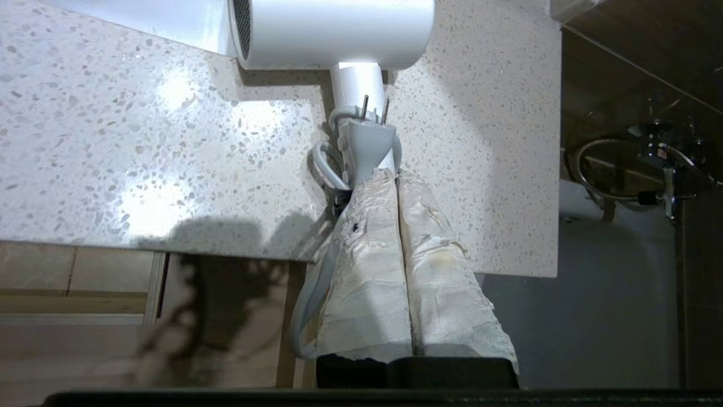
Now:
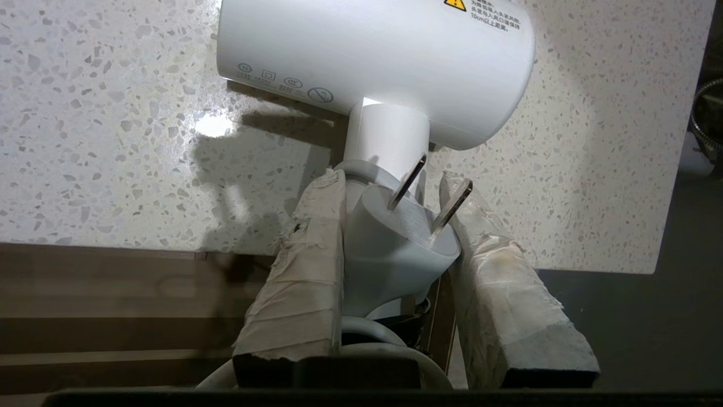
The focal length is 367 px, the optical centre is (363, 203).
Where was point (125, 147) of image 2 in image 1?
[137, 166]
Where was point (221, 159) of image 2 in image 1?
[212, 178]
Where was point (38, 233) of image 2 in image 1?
[59, 233]
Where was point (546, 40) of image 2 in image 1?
[450, 100]
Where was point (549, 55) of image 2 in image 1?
[454, 110]
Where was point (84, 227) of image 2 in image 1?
[96, 230]
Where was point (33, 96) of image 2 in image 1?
[69, 125]
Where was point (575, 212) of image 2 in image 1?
[489, 226]
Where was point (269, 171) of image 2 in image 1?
[250, 188]
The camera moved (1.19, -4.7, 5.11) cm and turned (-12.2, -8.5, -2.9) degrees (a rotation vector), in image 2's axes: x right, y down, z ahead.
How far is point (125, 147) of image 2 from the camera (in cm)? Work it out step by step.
In image 1: (137, 166)
Lens distortion: small
Without the rotation = (137, 166) rotated by (12.2, 8.5, 2.9) degrees = (202, 80)
Parallax in x = 202 − 125 = 77 px
Pixels from centre = 202 − 363 = -161 px
Depth = (focal length × move right − pixels from centre × move ahead) / parallax = (367 × 1.19 − (-161) × 5.11) / 77 = (436.73 − (-822.71)) / 77 = 1259.44 / 77 = 16.4 cm
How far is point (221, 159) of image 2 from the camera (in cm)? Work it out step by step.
In image 1: (212, 178)
Lens distortion: small
Without the rotation = (212, 178) rotated by (12.2, 8.5, 2.9) degrees = (271, 94)
Parallax in y = 94 − 159 = -65 px
Pixels from centre = 94 − 203 = -109 px
Depth = (focal length × move down − pixels from centre × move ahead) / parallax = (367 × (-4.7) − (-109) × 5.11) / (-65) = (-1724.9 − (-556.99)) / (-65) = -1167.91 / (-65) = 18.0 cm
